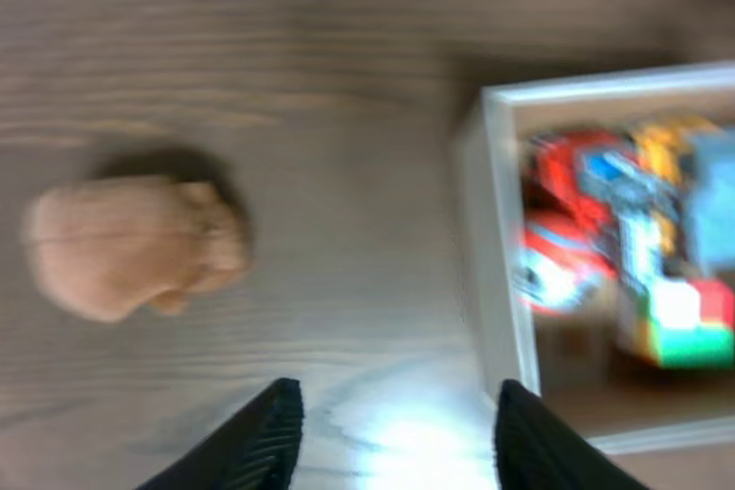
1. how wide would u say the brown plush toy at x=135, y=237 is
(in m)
0.071 m
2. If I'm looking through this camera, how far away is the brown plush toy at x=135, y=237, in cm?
22.9 cm
